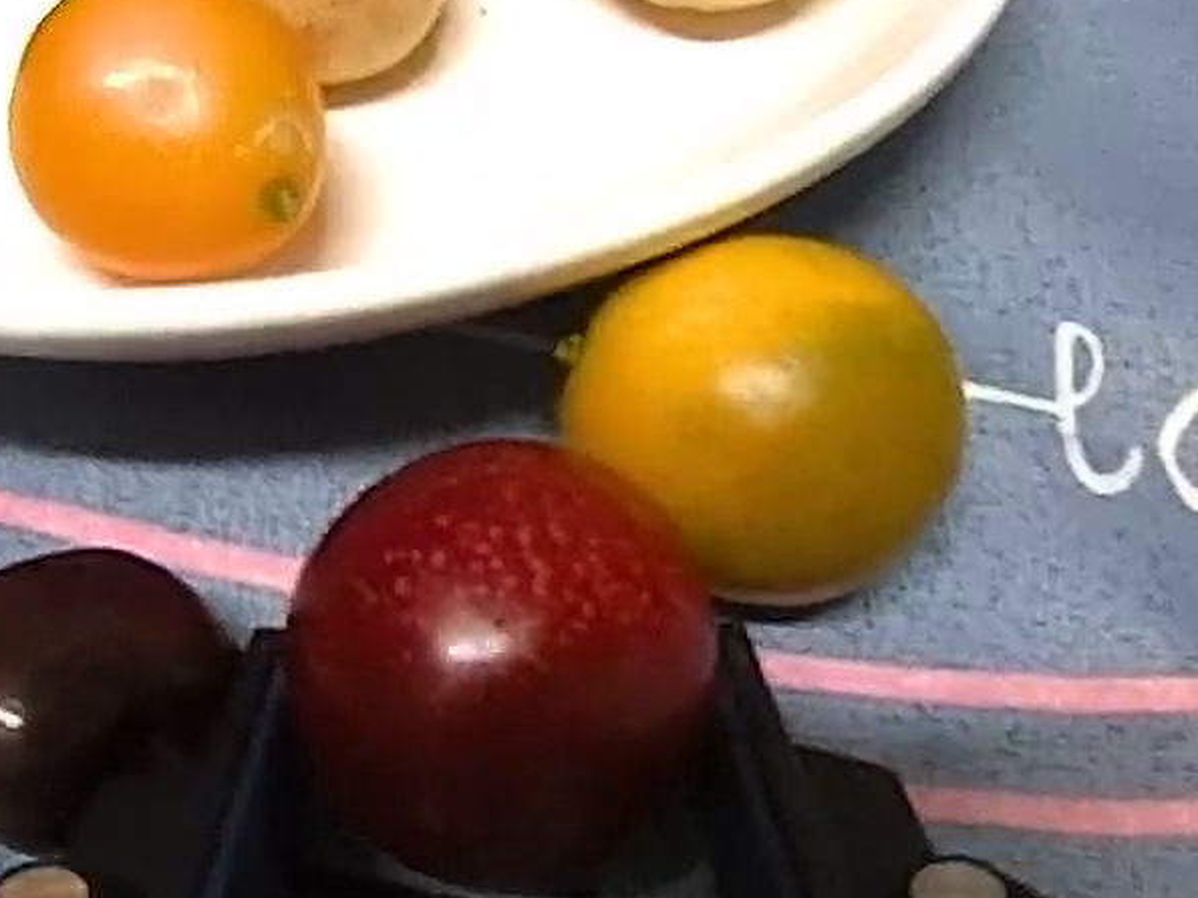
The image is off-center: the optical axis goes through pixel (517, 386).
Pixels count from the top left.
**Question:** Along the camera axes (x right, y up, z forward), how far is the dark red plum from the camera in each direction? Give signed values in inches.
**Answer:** (0.0, -1.0, 3.8)

